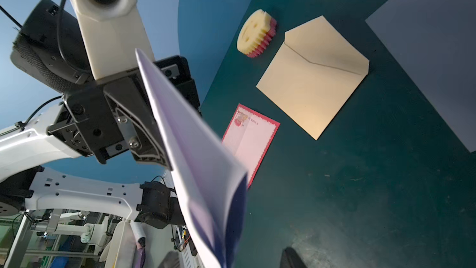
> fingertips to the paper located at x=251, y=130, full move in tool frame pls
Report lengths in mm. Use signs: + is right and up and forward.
+59, -100, +370
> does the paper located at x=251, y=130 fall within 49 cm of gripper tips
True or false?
True
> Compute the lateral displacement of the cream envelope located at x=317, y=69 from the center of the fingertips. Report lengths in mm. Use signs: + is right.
+160
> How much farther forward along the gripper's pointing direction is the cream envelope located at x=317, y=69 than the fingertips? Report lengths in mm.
322
